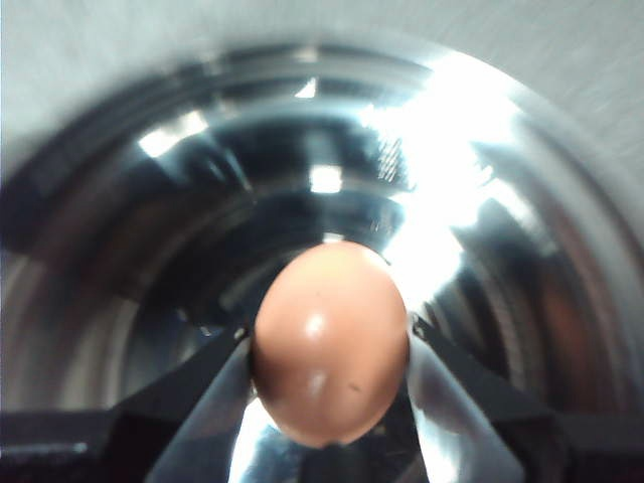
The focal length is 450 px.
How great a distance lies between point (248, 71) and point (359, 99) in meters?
0.047

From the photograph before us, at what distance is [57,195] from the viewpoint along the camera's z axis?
0.183 m

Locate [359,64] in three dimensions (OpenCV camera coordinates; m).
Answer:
(0.012, -0.071, 0.185)

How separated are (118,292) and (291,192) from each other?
0.320 feet

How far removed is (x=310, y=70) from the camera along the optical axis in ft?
0.615

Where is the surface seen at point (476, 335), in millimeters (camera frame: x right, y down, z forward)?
(70, 46, 218)

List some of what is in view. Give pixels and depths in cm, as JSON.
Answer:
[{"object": "egg", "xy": [329, 343], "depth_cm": 10.3}]

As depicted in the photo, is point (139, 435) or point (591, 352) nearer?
point (139, 435)

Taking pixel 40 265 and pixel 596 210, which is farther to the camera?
pixel 40 265

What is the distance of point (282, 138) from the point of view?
0.205m

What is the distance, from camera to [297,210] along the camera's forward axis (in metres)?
0.243

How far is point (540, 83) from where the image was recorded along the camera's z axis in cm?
31.4

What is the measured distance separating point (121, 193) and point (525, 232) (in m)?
0.169

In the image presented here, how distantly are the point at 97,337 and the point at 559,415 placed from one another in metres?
0.201

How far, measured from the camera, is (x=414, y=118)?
18.6 centimetres

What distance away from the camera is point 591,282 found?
147 mm

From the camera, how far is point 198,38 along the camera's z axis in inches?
13.65

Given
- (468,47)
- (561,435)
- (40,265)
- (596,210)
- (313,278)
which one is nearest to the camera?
(561,435)
